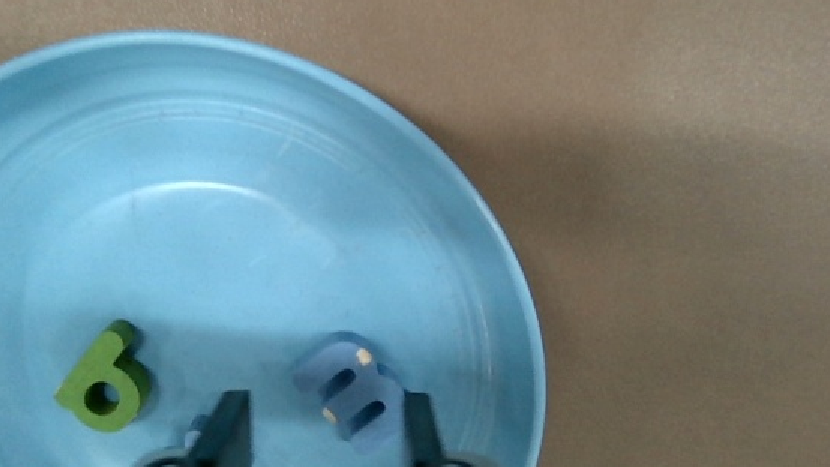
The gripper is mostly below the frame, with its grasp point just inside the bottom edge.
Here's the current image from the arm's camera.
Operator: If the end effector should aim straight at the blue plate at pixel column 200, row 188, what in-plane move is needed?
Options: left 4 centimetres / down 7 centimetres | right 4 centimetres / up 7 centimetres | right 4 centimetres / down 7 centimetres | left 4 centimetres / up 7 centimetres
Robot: left 4 centimetres / up 7 centimetres
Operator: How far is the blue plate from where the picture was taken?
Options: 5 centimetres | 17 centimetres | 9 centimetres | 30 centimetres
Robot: 17 centimetres
